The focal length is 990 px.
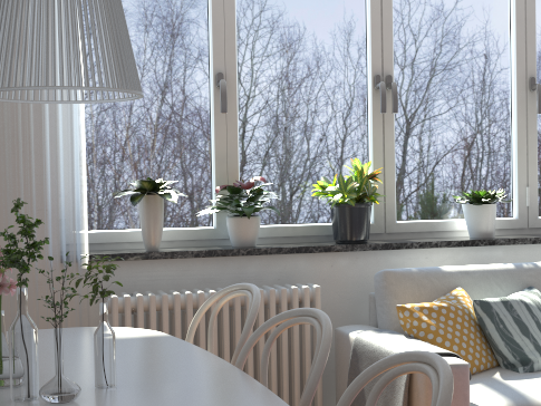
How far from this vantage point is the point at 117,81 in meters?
1.68

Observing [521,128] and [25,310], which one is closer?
[25,310]

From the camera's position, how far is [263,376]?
2351 millimetres

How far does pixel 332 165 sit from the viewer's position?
464 centimetres

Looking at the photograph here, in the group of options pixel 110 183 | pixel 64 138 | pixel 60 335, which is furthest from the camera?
pixel 110 183

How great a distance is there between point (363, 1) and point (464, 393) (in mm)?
2102

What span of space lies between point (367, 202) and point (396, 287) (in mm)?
484

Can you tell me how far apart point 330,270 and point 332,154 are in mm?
590

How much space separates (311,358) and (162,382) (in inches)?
80.7

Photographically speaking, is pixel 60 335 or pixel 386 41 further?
pixel 386 41

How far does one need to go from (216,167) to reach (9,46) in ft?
8.67

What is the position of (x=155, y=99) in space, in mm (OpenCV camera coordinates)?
(-509, -458, 4416)

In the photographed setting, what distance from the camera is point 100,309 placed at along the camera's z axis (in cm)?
217

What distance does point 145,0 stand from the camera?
4.40 meters

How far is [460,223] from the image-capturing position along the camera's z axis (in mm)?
4766

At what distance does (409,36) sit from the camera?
15.5ft

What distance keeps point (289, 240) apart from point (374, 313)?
1.93ft

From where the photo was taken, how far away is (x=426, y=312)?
12.5ft

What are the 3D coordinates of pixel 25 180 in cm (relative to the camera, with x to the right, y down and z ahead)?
(-97, -9, 394)

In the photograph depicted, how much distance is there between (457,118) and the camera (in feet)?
15.7

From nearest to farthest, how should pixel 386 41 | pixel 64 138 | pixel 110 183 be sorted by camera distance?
pixel 64 138 → pixel 110 183 → pixel 386 41

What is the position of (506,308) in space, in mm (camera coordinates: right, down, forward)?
(935, 417, 3879)
